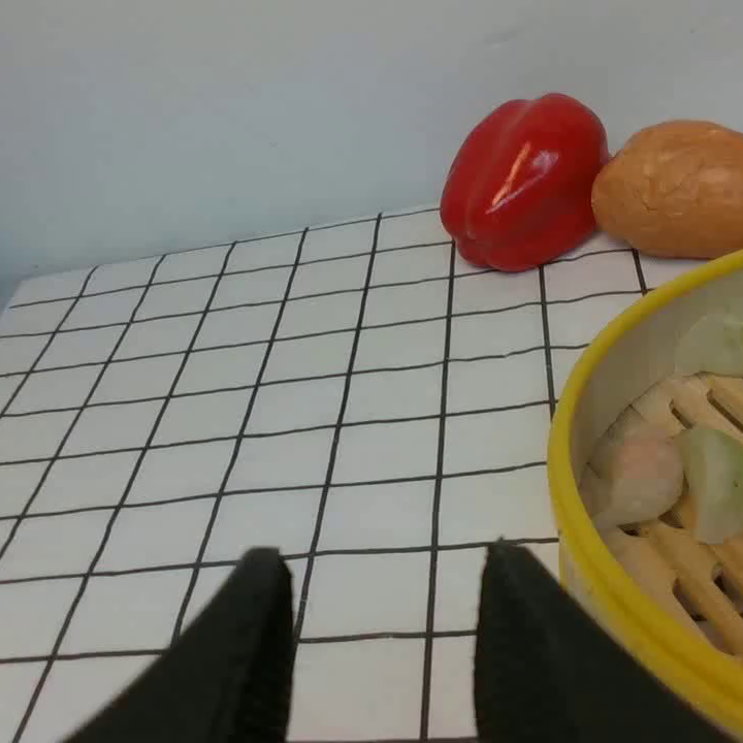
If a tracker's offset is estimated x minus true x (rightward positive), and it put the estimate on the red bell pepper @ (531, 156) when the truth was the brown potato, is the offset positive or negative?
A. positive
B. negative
B
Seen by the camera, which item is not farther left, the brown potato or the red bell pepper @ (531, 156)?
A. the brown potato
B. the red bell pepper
A
